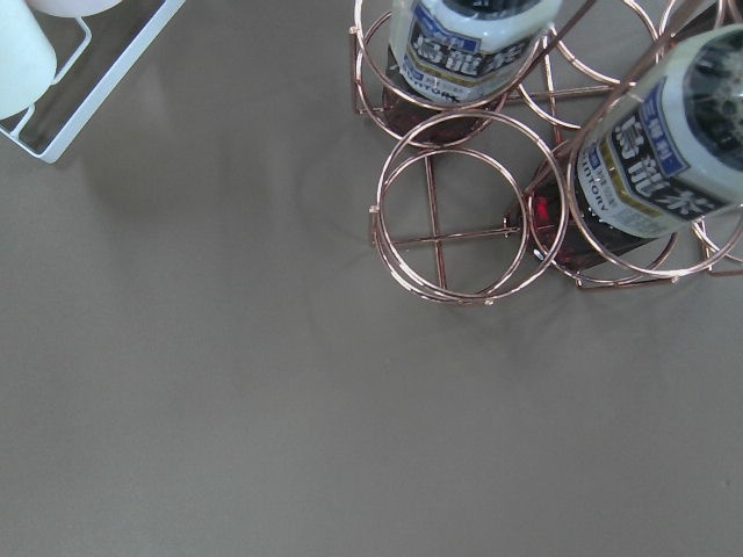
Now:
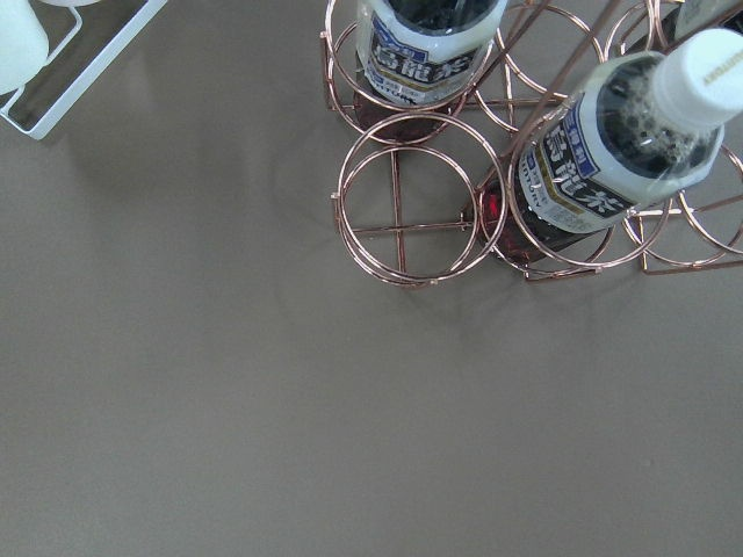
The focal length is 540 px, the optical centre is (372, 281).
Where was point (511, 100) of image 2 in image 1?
[552, 92]
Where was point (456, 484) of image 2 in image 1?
[513, 515]
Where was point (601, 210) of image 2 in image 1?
[685, 212]
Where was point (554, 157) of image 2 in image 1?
[626, 153]
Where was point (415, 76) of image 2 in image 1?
[461, 69]
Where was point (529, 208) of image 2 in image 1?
[592, 211]
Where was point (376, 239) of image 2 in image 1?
[412, 251]
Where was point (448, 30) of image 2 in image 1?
[504, 13]
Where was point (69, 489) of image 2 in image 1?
[97, 533]
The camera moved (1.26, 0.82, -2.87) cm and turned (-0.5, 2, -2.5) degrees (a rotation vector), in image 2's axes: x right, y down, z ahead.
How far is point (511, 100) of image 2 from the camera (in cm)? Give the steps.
Same point in image 1: (552, 92)
Lens distortion: small
Corrected for the turn = (552, 92) rotated by (0.5, -2, 2.5) degrees = (540, 96)
Shift in x = 540 - 511 = 29 px
Pixels from centre = 540 - 372 = 168 px
Depth = (focal length * move right - pixels from centre * move ahead) / shift = (540 * 1.26 - 168 * (-2.87)) / 29 = (680.4 - (-482.16)) / 29 = 1162.56 / 29 = 40.1 cm
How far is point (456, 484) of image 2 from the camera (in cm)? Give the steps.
Same point in image 1: (513, 515)
Lens distortion: small
Corrected for the turn = (513, 515) rotated by (0.5, -2, 2.5) degrees = (482, 513)
Shift in y = 513 - 484 = 29 px
Pixels from centre = 513 - 281 = 232 px
Depth = (focal length * move down - pixels from centre * move ahead) / shift = (540 * 0.82 - 232 * (-2.87)) / 29 = (442.8 - (-665.84)) / 29 = 1108.64 / 29 = 38.2 cm
